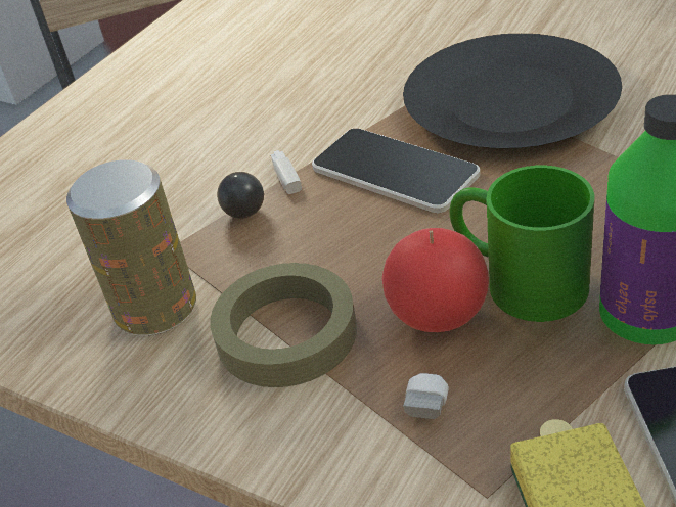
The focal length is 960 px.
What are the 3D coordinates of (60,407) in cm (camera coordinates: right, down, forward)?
(-19.7, 11.0, 68.7)

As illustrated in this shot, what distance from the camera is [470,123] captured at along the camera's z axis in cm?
88.3

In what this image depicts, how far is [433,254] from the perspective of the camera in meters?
0.65

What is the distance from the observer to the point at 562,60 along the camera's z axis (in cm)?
93.3

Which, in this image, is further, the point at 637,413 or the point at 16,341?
the point at 16,341

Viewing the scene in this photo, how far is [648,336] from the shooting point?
2.137 feet

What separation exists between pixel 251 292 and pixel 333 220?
119 mm

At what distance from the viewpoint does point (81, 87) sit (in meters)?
1.04

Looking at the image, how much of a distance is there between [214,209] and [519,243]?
30.5 cm

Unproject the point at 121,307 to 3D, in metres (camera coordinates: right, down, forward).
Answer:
(-0.160, 0.040, 0.710)

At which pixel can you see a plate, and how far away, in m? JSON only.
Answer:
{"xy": [512, 90], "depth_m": 0.916}

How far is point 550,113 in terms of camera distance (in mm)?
877

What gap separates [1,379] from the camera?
716 millimetres

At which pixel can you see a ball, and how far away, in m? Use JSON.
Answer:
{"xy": [240, 194], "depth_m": 0.797}

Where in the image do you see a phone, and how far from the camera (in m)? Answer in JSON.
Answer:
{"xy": [396, 169], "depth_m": 0.836}

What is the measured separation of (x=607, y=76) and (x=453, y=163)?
0.608ft

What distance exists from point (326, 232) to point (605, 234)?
0.25m

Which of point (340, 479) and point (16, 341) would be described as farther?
point (16, 341)

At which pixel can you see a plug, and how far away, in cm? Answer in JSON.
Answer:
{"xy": [285, 173], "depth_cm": 84.5}

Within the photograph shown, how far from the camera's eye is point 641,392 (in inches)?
24.30
